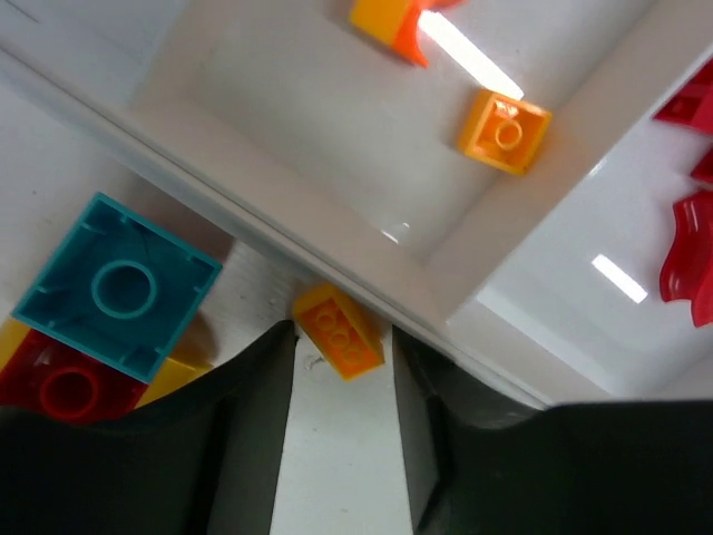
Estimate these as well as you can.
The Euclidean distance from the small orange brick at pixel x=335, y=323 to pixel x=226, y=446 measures 65 millimetres.
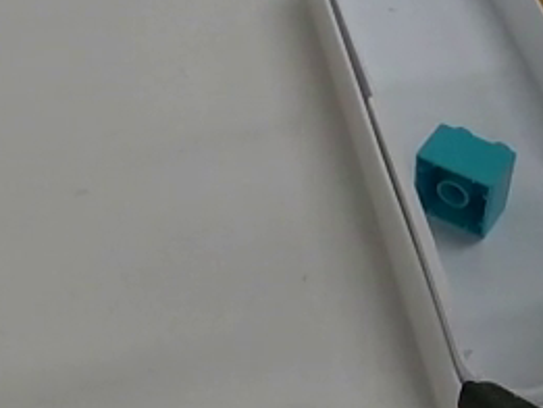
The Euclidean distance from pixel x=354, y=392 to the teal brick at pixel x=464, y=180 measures 87 millimetres.
